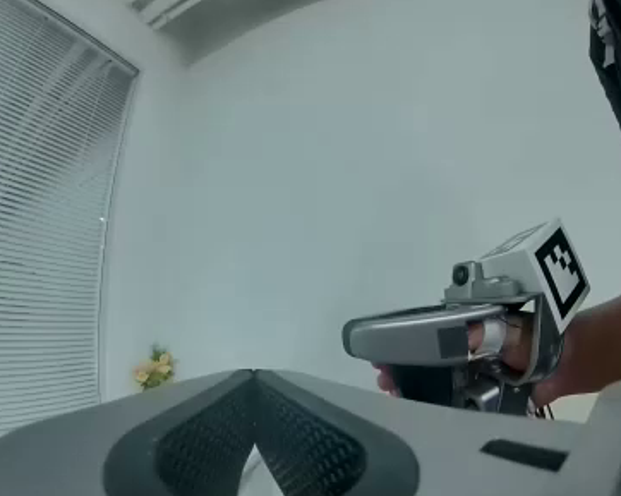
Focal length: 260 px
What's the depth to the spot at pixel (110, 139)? About 919 millimeters.
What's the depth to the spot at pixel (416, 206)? About 837 millimeters.
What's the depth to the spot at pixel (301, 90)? About 1052 millimeters.
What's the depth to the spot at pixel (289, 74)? About 1088 millimeters.
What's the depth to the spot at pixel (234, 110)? About 1150 millimeters.
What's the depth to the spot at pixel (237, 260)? About 993 millimeters.
